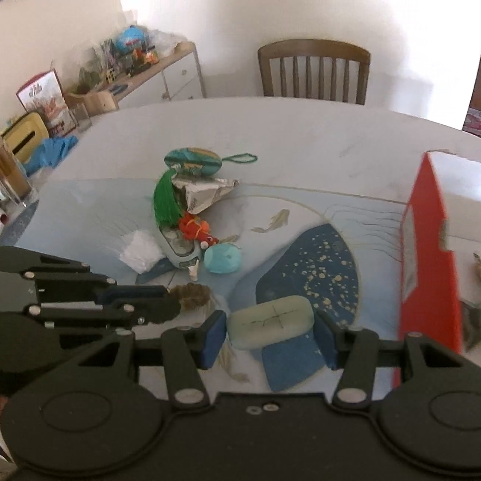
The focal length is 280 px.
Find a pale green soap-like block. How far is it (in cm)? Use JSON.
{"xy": [270, 323], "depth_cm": 14.0}
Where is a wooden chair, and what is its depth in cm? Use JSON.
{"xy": [314, 49], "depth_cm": 86.0}
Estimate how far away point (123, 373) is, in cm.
6.1
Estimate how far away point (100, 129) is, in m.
0.58
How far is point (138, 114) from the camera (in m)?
0.58
